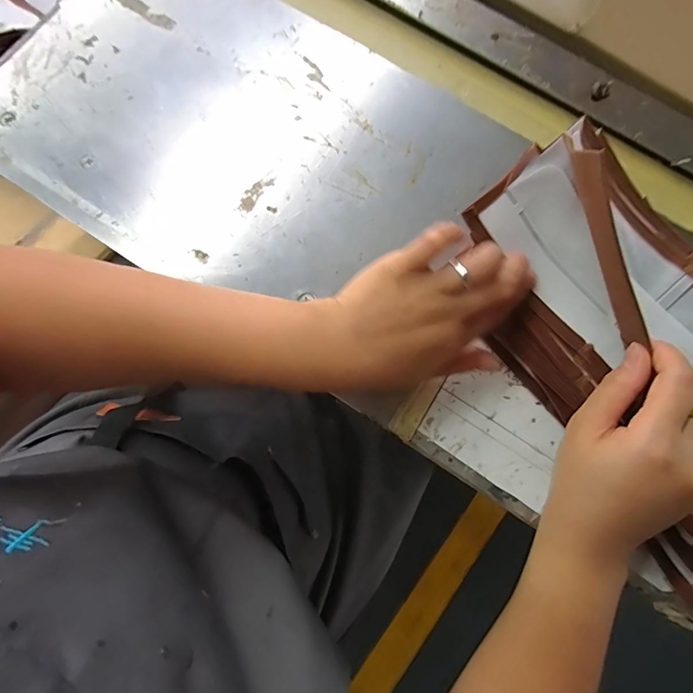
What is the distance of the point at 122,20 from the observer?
352 mm

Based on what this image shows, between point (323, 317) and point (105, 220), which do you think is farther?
point (105, 220)

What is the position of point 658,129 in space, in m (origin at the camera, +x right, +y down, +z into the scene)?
(0.230, -0.159, 0.293)

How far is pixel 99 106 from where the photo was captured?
340 millimetres

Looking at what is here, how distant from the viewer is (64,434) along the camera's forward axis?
373 mm

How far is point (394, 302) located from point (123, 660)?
0.612 feet

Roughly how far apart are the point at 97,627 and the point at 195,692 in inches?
2.00

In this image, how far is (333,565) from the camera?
0.420m

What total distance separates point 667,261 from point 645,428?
4.94 inches

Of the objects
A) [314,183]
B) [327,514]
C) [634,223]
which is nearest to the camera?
[634,223]

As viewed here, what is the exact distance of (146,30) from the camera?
352 millimetres

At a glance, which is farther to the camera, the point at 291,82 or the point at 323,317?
the point at 291,82

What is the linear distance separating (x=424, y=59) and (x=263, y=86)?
5.07 inches

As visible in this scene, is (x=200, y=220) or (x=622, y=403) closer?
(x=622, y=403)

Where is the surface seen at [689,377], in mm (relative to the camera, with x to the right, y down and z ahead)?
(167, 15, 198)

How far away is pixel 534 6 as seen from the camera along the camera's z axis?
1.657 ft

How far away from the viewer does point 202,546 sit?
0.911 feet

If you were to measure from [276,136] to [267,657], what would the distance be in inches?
13.14

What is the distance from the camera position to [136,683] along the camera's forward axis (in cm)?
16.7

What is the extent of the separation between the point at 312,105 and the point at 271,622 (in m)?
0.352

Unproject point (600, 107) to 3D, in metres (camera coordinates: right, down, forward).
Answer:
(0.192, -0.181, 0.303)

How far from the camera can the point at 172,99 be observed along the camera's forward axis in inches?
13.31

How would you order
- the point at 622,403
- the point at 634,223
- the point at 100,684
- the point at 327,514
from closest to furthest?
the point at 100,684
the point at 622,403
the point at 634,223
the point at 327,514
